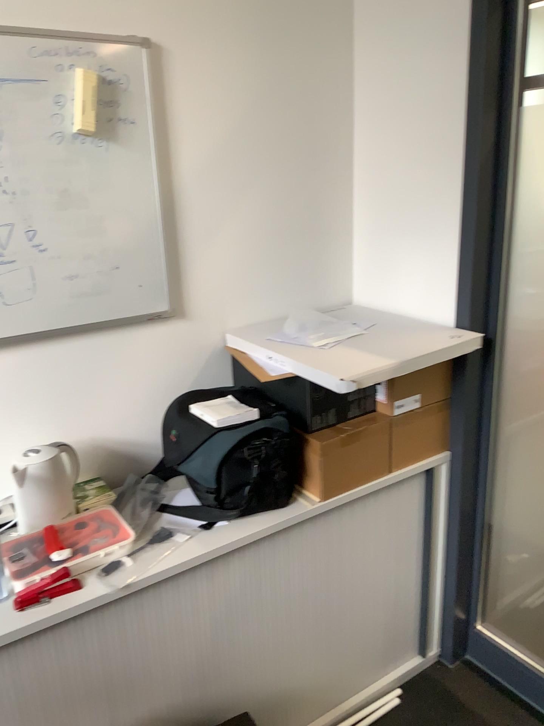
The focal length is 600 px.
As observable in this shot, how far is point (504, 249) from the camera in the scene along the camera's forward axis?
169 cm

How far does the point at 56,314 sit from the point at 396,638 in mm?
1446

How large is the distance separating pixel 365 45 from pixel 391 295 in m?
0.75

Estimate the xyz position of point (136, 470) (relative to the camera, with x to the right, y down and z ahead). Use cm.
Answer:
(-39, 33, 174)

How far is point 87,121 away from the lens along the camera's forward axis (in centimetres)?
145

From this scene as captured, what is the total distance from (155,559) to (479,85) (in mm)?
1396

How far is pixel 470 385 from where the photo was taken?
1757 millimetres

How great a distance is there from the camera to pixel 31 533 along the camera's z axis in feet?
4.61

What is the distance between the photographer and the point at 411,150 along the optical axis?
5.74 feet

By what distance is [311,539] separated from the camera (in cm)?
162

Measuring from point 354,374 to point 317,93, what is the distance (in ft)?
3.04

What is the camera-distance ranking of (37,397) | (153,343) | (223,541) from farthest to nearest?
(153,343), (37,397), (223,541)

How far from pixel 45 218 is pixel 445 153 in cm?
106

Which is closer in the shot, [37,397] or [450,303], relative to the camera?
[37,397]

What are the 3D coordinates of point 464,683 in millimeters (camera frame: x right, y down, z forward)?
(627, 1061, 1948)

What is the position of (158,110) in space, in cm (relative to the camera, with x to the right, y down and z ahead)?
(-29, -63, 155)

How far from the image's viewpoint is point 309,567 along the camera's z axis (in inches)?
64.4

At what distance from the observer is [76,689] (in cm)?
131

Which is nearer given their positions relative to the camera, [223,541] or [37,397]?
[223,541]

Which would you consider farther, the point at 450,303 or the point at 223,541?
the point at 450,303

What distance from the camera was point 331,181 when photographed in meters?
1.93

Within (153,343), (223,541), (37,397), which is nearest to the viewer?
(223,541)

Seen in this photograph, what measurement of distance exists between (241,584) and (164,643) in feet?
0.74
